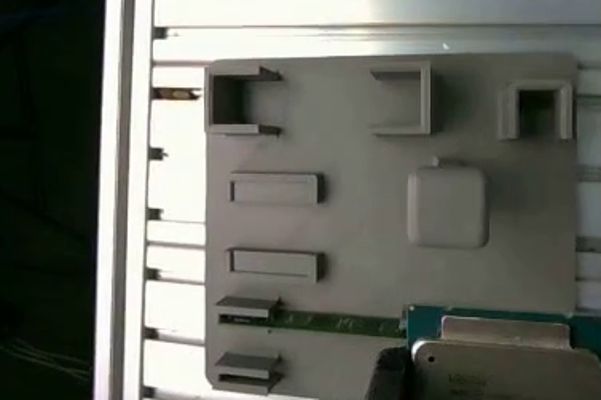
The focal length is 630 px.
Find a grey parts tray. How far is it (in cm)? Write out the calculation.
Position in the image: (380, 184)
Endpoints: (208, 227), (574, 227)
Span in pixels = 574 - 208 = 366 px
Physical span ≈ 21.4 cm
Distance from the camera = focal length × physical span / span in pixels = 630 × 21.4 / 366 = 36.8 cm
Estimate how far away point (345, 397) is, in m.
0.377
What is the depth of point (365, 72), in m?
0.374
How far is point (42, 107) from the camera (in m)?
1.301
